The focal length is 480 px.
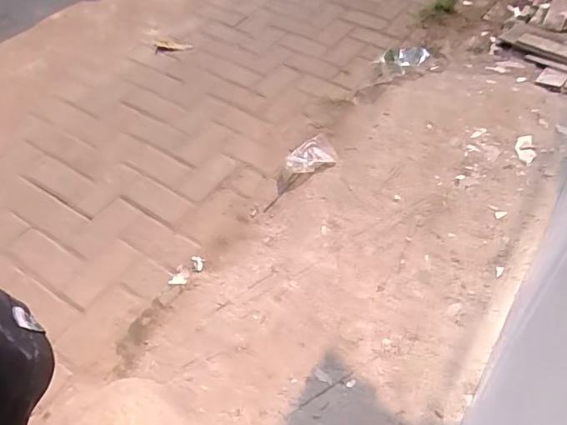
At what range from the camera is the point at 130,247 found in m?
1.28

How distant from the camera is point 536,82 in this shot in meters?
1.70

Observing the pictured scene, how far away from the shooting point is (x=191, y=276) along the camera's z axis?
1220 millimetres

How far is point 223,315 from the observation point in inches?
44.30

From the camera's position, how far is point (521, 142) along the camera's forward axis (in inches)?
57.94

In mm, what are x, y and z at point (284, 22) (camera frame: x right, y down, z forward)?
(5, -811, 2055)

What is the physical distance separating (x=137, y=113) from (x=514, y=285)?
1.28 metres

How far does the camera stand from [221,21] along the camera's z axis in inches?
79.48

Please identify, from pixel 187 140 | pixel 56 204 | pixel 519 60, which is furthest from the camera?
pixel 519 60

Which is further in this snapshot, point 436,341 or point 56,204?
point 56,204

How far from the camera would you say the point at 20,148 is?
152.3 centimetres

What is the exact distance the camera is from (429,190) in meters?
1.35

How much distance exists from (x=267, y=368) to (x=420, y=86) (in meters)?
1.16

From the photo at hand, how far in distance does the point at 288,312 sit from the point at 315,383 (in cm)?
17.3

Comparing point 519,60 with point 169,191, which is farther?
point 519,60

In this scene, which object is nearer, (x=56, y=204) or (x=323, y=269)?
(x=323, y=269)

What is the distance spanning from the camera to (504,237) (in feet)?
4.05

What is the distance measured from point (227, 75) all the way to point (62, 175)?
0.70m

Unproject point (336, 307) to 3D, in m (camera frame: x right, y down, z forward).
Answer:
(0.122, 0.219, 1.111)

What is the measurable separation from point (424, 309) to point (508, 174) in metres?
0.54

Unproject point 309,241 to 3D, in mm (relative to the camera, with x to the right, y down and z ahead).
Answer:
(69, 75, 1254)

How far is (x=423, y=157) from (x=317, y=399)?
802 mm

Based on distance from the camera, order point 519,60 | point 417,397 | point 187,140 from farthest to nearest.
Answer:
1. point 519,60
2. point 187,140
3. point 417,397
